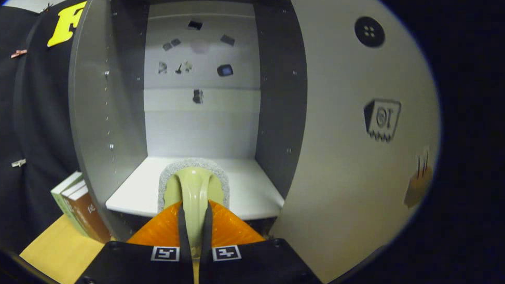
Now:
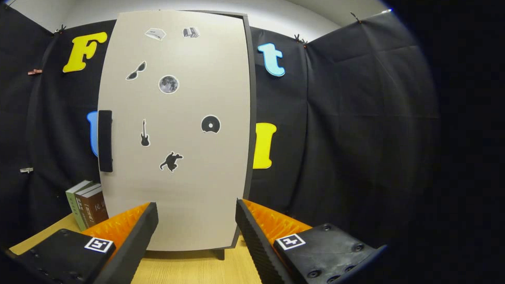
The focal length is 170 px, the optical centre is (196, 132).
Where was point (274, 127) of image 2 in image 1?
hidden
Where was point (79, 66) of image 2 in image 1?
[65, 37]
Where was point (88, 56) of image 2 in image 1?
[75, 24]
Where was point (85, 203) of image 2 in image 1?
[75, 205]
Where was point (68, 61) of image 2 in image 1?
[53, 34]
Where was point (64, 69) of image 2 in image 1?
[49, 43]
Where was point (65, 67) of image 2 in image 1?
[50, 41]
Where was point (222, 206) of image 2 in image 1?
hidden
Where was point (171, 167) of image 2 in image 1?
moved
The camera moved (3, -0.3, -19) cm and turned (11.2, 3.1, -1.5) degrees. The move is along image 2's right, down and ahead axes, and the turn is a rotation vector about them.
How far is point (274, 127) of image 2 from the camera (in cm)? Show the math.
In image 1: hidden, so can't triangulate
Depth: about 93.7 cm
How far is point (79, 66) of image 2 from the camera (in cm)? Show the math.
In image 1: (65, 37)
Lens distortion: too large to triangulate
Depth: about 76.6 cm
